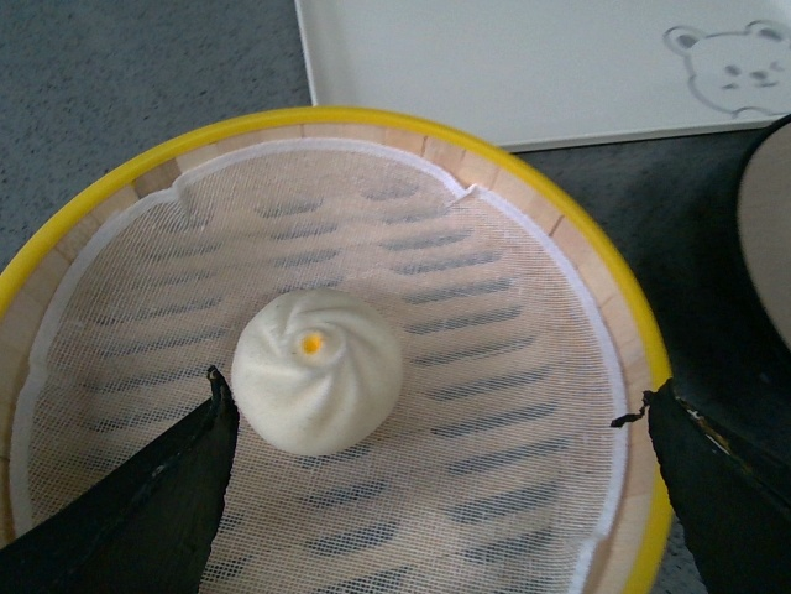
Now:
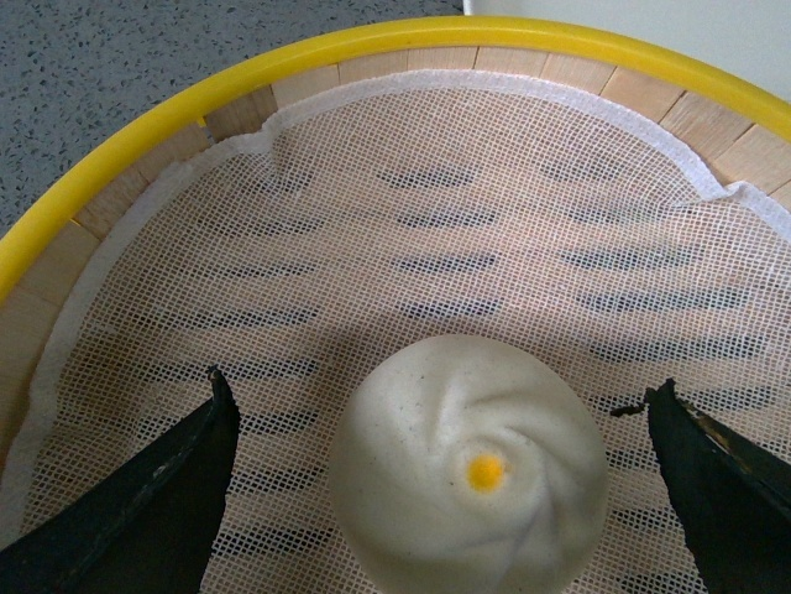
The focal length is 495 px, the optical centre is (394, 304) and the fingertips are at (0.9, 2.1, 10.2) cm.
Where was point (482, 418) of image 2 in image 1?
[309, 318]
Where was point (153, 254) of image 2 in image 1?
[106, 272]
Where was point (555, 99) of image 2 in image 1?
[358, 150]
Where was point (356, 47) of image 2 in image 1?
[225, 132]
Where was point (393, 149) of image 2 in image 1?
[262, 192]
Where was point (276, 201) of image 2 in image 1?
[188, 233]
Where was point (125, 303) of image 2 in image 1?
[88, 306]
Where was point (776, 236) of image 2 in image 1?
[502, 214]
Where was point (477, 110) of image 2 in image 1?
[313, 162]
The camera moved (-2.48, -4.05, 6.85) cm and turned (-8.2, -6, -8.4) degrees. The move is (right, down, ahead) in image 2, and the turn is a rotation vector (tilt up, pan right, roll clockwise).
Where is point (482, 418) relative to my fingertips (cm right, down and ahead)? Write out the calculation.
Match in image 1: (309, 318)
Lens distortion: small
With the camera's turn undone = (309, 318) rotated by (8.2, 6, 8.4) degrees = (365, 239)
Disparity in y = 239 - 418 = -179 px
Pixels from centre = 239 - 304 = -65 px
Depth = (focal length · move down - pixels from centre · move ahead) / disparity = (495 · (-4.05) - (-65) · 6.85) / (-179) = (-2004.75 - (-445.25)) / (-179) = -1559.5 / (-179) = 8.7 cm
Right of the camera = (x - centre x) · depth / focal length = (482 - 394) · 8.7 / 495 = 1.5 cm
Down from the camera = (y - centre y) · depth / focal length = (418 - 304) · 8.7 / 495 = 2.0 cm
Offset = (right, down, depth) - fingertips = (1.5, 2.0, 8.7) - (0.9, 2.1, 10.2) = (0.6, -0.1, -1.5) cm
Is that point where the fingertips would close? yes
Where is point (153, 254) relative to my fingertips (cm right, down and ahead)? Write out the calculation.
Match in image 1: (106, 272)
Lens distortion: small
With the camera's turn undone = (106, 272) rotated by (8.2, 6, 8.4) degrees = (178, 166)
Disparity in y = 166 - 254 = -88 px
Pixels from centre = 166 - 304 = -138 px
Depth = (focal length · move down - pixels from centre · move ahead) / disparity = (495 · (-4.05) - (-138) · 6.85) / (-88) = (-2004.75 - (-945.3)) / (-88) = -1059.45 / (-88) = 12.0 cm
Right of the camera = (x - centre x) · depth / focal length = (153 - 394) · 12.0 / 495 = -5.8 cm
Down from the camera = (y - centre y) · depth / focal length = (254 - 304) · 12.0 / 495 = -1.2 cm
Offset = (right, down, depth) - fingertips = (-5.8, -1.2, 12.0) - (0.9, 2.1, 10.2) = (-6.7, -3.3, 1.8) cm
Is that point where the fingertips would close? no
